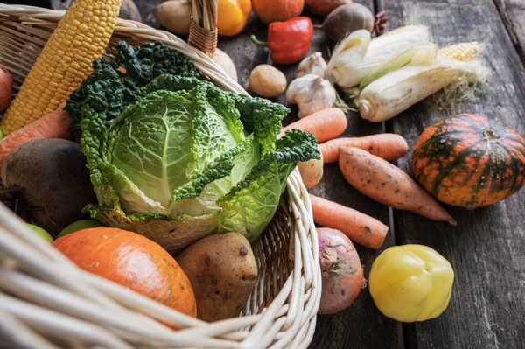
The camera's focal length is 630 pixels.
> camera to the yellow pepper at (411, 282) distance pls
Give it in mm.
621 mm
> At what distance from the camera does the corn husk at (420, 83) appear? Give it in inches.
33.0 in
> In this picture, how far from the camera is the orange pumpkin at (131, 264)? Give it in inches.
19.0 in
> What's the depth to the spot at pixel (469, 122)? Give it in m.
0.744 m
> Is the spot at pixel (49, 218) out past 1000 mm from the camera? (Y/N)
N
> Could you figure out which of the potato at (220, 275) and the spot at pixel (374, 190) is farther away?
the spot at pixel (374, 190)
